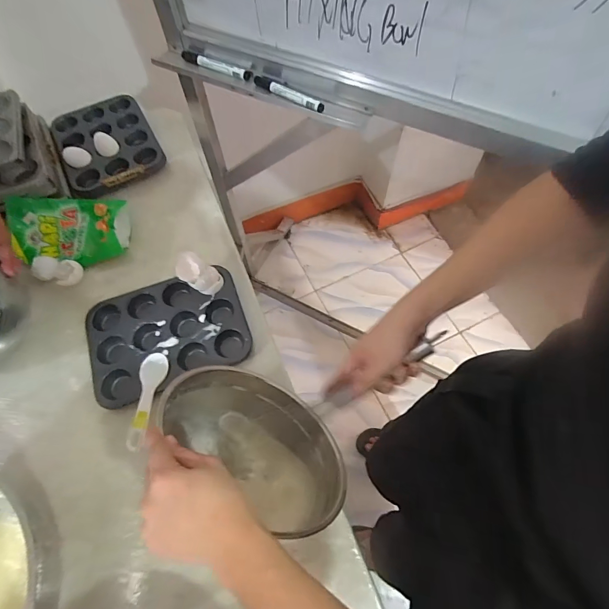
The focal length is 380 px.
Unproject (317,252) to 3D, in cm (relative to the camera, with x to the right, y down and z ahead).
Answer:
(5.4, -21.2, 154.9)

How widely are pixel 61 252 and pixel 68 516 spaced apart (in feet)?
1.466

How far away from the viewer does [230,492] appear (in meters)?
0.306

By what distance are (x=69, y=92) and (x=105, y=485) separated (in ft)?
2.816

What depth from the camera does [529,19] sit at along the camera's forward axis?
43.0 cm

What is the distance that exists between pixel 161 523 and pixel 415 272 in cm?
135.7

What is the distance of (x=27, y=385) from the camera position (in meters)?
0.614

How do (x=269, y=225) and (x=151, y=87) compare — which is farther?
(x=269, y=225)

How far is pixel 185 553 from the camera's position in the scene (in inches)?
11.40

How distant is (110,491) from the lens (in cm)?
53.3

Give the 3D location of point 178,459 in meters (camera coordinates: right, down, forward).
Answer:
(-0.110, 0.135, 0.329)

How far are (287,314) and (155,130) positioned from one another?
2.666ft

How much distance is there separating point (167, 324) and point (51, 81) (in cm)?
67.0

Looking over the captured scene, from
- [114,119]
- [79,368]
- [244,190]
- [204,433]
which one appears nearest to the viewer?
[204,433]

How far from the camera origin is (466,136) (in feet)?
1.875

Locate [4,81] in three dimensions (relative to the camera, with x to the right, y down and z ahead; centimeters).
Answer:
(-64.5, -48.1, 82.0)

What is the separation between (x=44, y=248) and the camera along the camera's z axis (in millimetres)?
702

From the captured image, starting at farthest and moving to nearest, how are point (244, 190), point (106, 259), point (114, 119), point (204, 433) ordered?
1. point (244, 190)
2. point (114, 119)
3. point (106, 259)
4. point (204, 433)

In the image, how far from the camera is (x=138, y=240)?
727 millimetres

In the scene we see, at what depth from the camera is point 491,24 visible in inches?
17.81

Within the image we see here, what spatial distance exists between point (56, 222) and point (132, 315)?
25.5 cm

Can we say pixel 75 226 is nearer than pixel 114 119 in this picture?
Yes
